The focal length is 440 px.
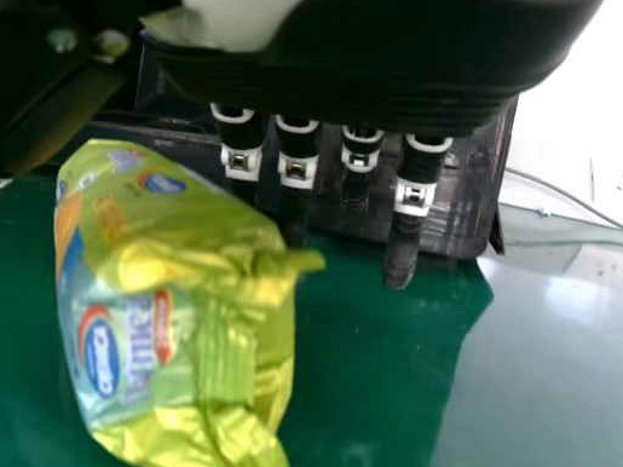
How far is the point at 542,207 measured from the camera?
2.157 feet

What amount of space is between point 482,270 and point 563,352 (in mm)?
105

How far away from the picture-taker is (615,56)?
62.0cm

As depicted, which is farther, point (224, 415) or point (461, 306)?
point (461, 306)

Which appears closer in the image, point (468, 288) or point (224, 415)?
point (224, 415)

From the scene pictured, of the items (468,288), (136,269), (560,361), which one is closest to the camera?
(136,269)

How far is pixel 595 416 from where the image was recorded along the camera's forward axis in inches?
4.68

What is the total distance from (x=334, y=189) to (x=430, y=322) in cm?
10.2

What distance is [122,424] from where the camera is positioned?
0.259 ft

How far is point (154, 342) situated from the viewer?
78mm

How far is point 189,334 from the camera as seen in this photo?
0.079 metres

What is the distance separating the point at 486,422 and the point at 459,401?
0.49 inches

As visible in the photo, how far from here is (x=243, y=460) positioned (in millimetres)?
79

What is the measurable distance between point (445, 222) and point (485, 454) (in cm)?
15.4

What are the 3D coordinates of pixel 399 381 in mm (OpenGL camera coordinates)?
(27, -47, -133)

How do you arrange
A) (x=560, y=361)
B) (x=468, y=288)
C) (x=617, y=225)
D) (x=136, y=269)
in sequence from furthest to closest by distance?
(x=617, y=225) > (x=468, y=288) > (x=560, y=361) > (x=136, y=269)

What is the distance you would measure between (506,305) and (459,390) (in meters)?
0.095

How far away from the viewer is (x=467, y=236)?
0.238 meters

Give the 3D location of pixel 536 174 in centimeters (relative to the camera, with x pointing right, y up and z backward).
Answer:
(37.0, 9.4, -66.7)

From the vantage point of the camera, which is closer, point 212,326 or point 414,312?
point 212,326

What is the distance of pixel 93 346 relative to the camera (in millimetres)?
75

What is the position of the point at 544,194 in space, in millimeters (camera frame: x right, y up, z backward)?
(381, 61, -660)
